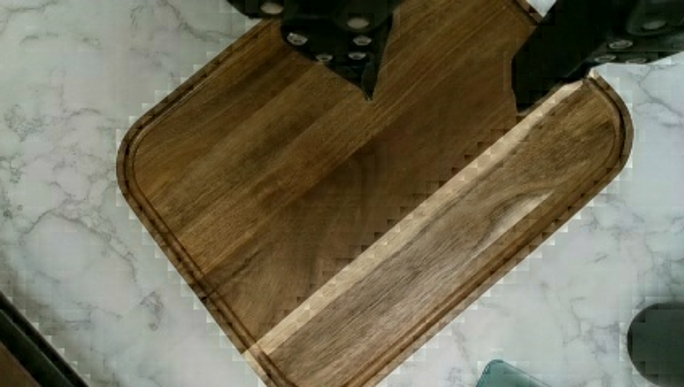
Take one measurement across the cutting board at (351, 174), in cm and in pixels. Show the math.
Actual size ≈ 37.8 cm
Opposite edges: (200, 297), (532, 28)
Size in pixels = √((532 − 200)² + (297 − 28)²) = 427 px
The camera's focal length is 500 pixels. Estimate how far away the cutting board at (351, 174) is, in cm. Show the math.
Depth = focal length × actual size ÷ size in pixels = 500 × 37.8 ÷ 427 = 44.3 cm
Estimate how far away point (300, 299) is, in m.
0.422
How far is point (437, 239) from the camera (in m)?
0.427
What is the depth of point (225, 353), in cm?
43.1
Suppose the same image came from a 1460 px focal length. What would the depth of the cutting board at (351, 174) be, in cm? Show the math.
Depth = focal length × actual size ÷ size in pixels = 1460 × 37.8 ÷ 427 = 129.2 cm
